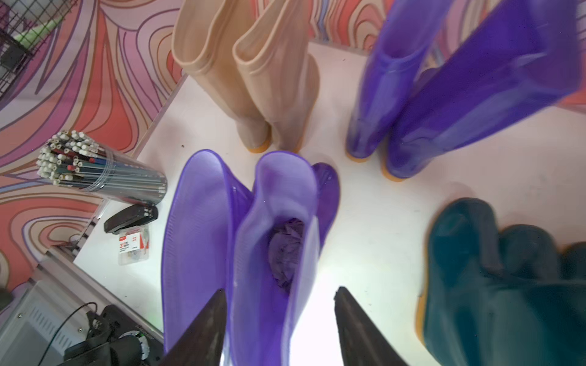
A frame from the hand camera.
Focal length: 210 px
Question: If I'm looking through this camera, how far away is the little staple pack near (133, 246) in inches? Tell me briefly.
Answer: The camera sees the little staple pack near (133, 246) at a depth of 16.7 inches.

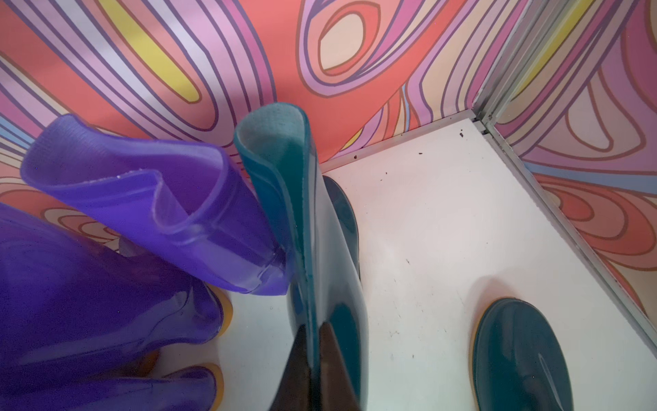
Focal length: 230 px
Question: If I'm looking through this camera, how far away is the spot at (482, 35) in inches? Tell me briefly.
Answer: The camera sees the spot at (482, 35) at a depth of 12.8 inches.

